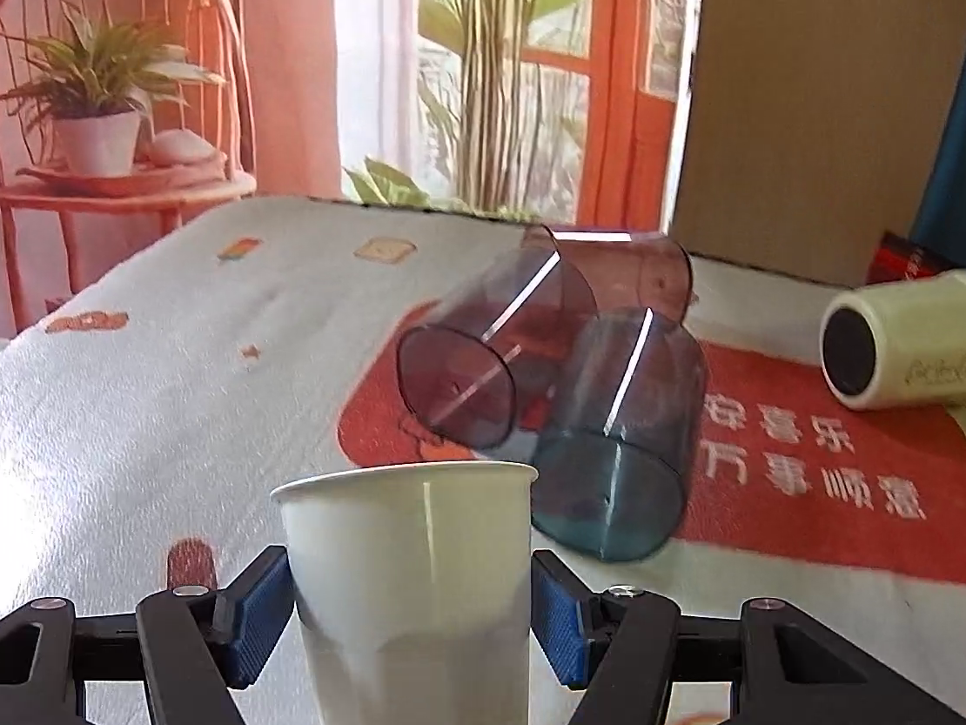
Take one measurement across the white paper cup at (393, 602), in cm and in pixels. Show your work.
Real span ≈ 4.8 cm
Endpoints: (298, 605), (530, 599)
Apparent span = √((530 - 298)² + (605 - 599)²) = 232 px
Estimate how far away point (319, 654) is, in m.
0.13
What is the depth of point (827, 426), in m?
0.31
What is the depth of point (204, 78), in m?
0.66
